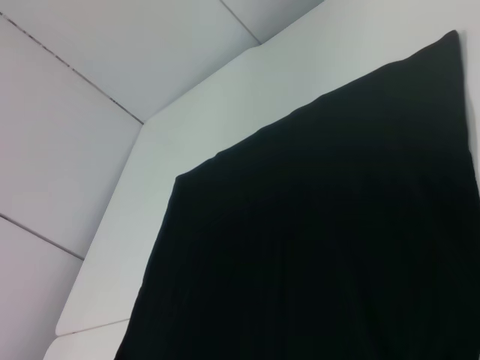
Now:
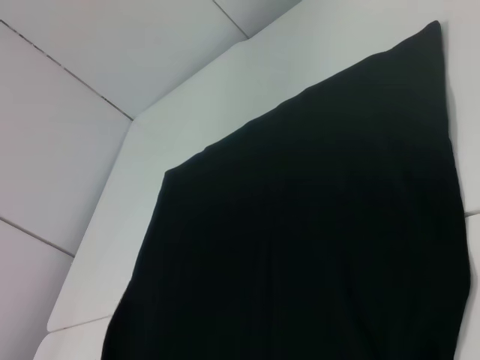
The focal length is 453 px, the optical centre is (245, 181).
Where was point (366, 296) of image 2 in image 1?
[385, 309]
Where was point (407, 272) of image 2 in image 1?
[427, 286]
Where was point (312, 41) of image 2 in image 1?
[326, 48]
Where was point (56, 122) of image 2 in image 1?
[66, 125]
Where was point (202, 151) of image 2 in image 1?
[213, 156]
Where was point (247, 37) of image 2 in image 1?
[259, 42]
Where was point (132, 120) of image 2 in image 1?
[142, 124]
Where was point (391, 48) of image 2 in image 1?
[407, 57]
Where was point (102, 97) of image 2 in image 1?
[112, 100]
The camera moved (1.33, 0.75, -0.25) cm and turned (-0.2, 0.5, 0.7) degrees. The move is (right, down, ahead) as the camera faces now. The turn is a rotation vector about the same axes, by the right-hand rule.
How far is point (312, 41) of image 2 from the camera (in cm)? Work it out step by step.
Same point in image 1: (326, 48)
Lens distortion: small
Without the rotation = (326, 48) rotated by (0.2, -0.5, -0.7) degrees = (320, 46)
Shift in x = 320 - 312 = 8 px, too small to triangulate
Depth by eye ≈ 76.2 cm
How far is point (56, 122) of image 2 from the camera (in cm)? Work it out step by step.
Same point in image 1: (66, 125)
Lens distortion: small
Without the rotation = (66, 125) rotated by (0.2, -0.5, -0.7) degrees = (61, 125)
Shift in x = 61 - 56 = 5 px, too small to triangulate
Depth by eye ≈ 113.9 cm
